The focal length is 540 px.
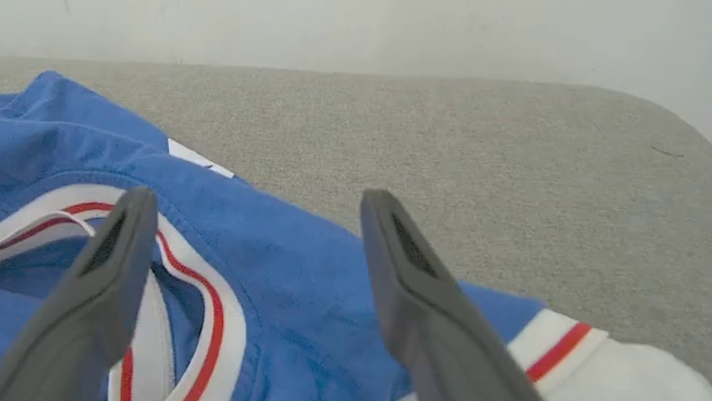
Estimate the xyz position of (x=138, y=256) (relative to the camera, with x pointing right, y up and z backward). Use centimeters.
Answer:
(-3.8, -1.0, -8.9)

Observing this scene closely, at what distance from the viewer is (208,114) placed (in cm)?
35.1

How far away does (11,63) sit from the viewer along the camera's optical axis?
1.303ft

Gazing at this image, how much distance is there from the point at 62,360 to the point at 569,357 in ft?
0.552

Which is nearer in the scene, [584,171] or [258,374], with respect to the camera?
[258,374]

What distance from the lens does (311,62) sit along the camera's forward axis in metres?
0.573

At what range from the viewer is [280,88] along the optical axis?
0.398m

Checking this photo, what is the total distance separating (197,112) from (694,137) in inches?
14.34

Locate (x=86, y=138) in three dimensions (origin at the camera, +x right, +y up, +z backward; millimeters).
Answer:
(-112, 26, -208)

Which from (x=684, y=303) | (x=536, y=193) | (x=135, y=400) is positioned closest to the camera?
(x=135, y=400)

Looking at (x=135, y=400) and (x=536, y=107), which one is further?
(x=536, y=107)

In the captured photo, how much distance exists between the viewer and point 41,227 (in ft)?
0.684

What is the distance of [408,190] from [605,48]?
373 mm

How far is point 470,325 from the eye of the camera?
0.081 m

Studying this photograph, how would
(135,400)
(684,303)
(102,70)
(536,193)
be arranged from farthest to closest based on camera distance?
(102,70) → (536,193) → (684,303) → (135,400)

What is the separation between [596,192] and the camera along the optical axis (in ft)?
1.125

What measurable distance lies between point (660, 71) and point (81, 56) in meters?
0.617

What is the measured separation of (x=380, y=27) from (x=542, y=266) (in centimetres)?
34.6

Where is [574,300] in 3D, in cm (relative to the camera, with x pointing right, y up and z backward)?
(10.0, -4.6, -27.1)

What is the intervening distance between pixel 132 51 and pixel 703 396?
557 millimetres

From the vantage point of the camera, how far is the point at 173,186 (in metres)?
0.195

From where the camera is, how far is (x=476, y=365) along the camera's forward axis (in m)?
0.076

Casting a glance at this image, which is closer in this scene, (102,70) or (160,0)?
(102,70)
